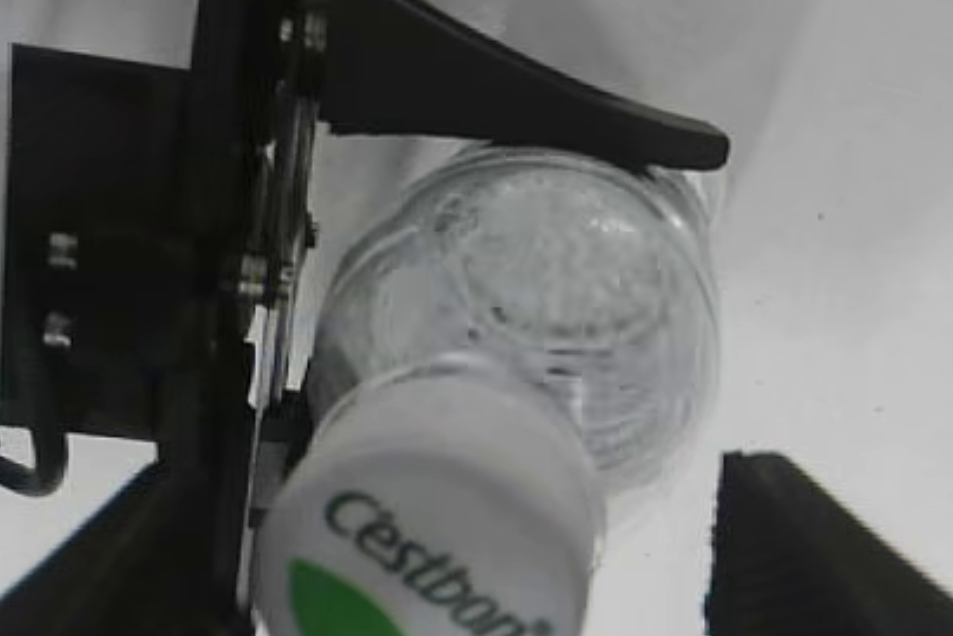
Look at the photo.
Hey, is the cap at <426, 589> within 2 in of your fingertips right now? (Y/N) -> Y
